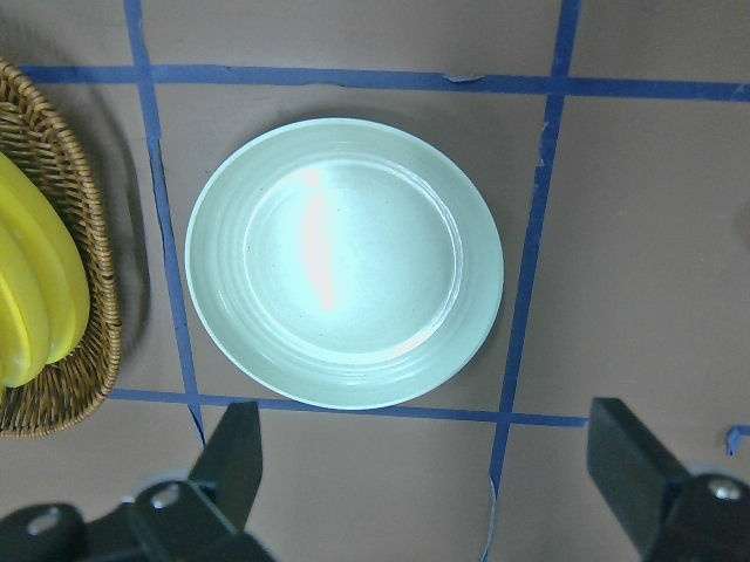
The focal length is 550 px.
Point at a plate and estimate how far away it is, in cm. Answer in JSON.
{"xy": [345, 254], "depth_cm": 35.2}
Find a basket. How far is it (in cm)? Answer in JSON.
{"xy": [72, 386], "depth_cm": 39.4}
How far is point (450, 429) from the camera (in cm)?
41.7
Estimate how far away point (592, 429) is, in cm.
14.2
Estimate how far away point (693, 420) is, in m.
0.400
